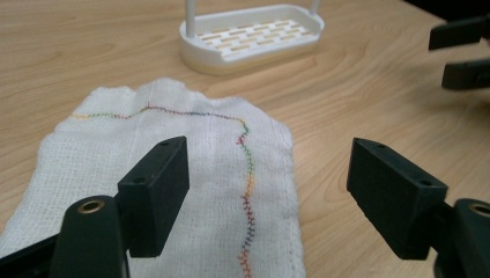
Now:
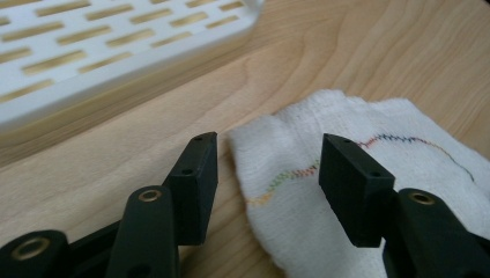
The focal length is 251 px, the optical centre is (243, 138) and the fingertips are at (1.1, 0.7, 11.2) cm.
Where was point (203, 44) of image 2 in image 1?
[288, 46]
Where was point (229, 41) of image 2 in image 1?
[305, 46]
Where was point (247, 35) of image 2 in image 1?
[314, 45]
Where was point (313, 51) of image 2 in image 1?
[350, 55]
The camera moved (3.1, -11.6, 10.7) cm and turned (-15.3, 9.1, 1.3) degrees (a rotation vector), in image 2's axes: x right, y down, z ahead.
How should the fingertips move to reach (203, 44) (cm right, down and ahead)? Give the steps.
Same point in image 1: (288, 46)
Lens distortion: small
Corrected for the turn = (288, 46) rotated by (15.3, -9.1, -1.3) degrees = (248, -39)
Disparity in y = -39 - 44 = -83 px
Pixels from centre = -39 - 138 = -177 px
Depth = (focal length * move down - pixels from centre * move ahead) / disparity = (251 * (-11.6) - (-177) * 10.7) / (-83) = (-2911.6 - (-1893.9)) / (-83) = -1017.7 / (-83) = 12.3 cm
Right of the camera = (x - centre x) * depth / focal length = (203 - 243) * 12.3 / 251 = -2.0 cm
Down from the camera = (y - centre y) * depth / focal length = (44 - 138) * 12.3 / 251 = -4.6 cm
Offset = (right, down, depth) - fingertips = (-2.0, -4.6, 12.3) - (1.1, 0.7, 11.2) = (-3.1, -5.3, 1.1) cm
Would closing now pinch that exact spot? no
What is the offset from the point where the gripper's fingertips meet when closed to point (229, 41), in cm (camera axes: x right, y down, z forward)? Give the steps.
Same point in image 1: (305, 46)
Lens distortion: small
Corrected for the turn = (305, 46) rotated by (15.3, -9.1, -1.3) degrees = (267, -38)
Disparity in y = -38 - 41 = -79 px
Pixels from centre = -38 - 138 = -176 px
Depth = (focal length * move down - pixels from centre * move ahead) / disparity = (251 * (-11.6) - (-176) * 10.7) / (-79) = (-2911.6 - (-1883.2)) / (-79) = -1028.4 / (-79) = 13.0 cm
Right of the camera = (x - centre x) * depth / focal length = (229 - 243) * 13.0 / 251 = -0.7 cm
Down from the camera = (y - centre y) * depth / focal length = (41 - 138) * 13.0 / 251 = -5.0 cm
Offset = (right, down, depth) - fingertips = (-0.7, -5.0, 13.0) - (1.1, 0.7, 11.2) = (-1.8, -5.7, 1.8) cm
Would closing now pinch that exact spot? no
